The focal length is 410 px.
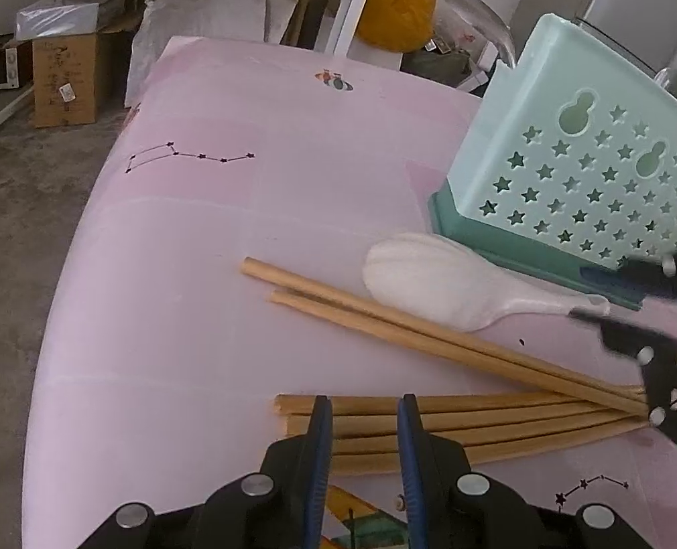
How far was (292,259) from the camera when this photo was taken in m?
0.194

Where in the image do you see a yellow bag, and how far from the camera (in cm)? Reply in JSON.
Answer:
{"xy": [398, 9], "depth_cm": 140.9}

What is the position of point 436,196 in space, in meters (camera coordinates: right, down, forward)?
(0.063, -0.051, 0.259)

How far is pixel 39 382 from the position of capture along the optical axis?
0.130 meters

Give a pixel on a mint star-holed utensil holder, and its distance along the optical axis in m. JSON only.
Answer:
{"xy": [578, 163], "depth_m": 0.195}

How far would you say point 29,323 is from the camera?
0.611 meters

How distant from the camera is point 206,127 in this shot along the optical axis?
26.4 cm

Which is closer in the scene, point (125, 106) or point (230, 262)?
point (230, 262)

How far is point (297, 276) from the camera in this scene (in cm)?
18.2

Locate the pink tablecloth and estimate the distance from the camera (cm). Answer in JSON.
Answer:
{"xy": [177, 297], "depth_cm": 16.2}

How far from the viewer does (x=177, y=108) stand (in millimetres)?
277

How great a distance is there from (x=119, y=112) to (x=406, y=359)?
1381mm

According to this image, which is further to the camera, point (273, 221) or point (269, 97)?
point (269, 97)

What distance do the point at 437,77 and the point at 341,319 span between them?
1.958m

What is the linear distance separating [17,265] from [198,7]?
0.982m

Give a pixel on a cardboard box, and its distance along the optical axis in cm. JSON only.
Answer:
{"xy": [62, 76], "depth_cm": 93.9}

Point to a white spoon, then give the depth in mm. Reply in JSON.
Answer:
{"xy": [431, 282], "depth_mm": 194}

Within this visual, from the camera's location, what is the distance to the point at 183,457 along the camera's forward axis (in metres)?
0.117

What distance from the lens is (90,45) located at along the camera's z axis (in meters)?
0.904

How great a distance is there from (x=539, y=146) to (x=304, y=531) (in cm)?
20.5

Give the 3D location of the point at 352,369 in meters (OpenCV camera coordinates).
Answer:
(0.006, 0.037, 0.159)

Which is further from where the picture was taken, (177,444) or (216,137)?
(216,137)
